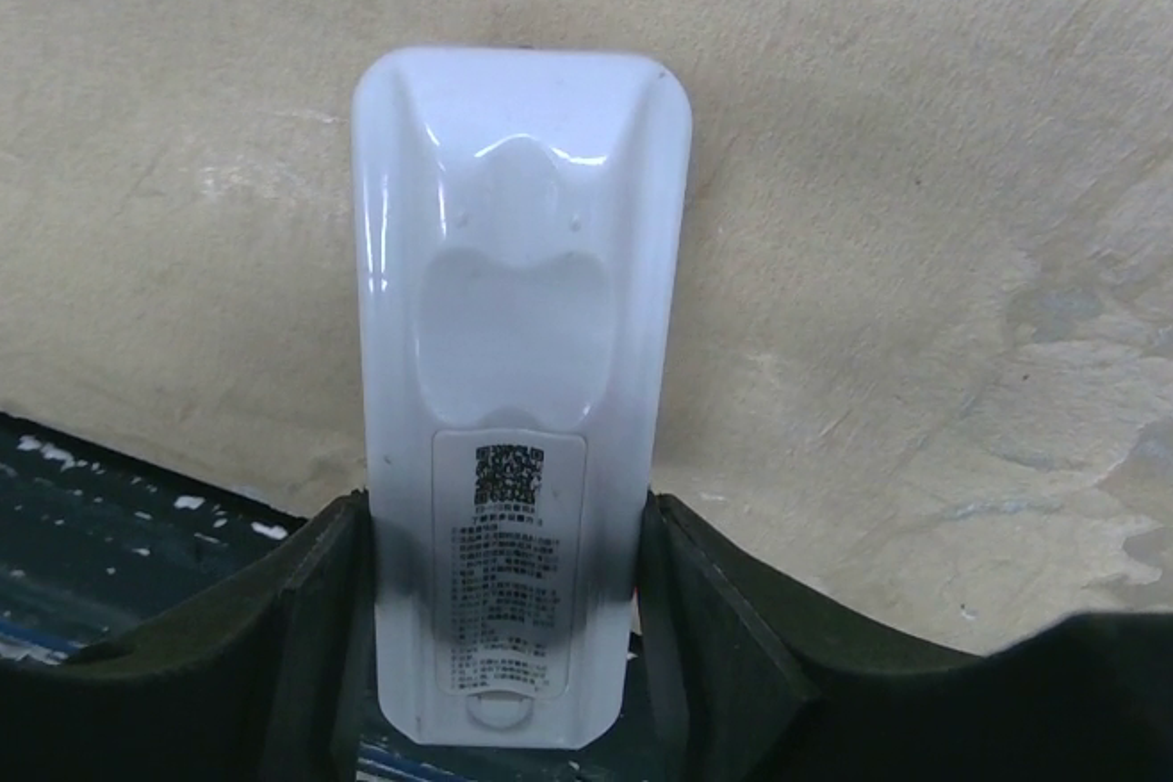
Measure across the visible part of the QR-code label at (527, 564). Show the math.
Actual span ≈ 2.1 cm
Edges: (448, 564), (571, 564)
Apparent span = 571 − 448 = 123 px
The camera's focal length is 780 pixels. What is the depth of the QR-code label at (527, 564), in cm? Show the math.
Distance = focal length × actual span ÷ apparent span = 780 × 2.1 ÷ 123 = 13.3 cm
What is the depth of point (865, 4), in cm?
12.6
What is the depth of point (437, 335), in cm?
11.6
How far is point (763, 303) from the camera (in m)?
0.15
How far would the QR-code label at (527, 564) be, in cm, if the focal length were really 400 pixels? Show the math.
Distance = focal length × actual span ÷ apparent span = 400 × 2.1 ÷ 123 = 6.8 cm
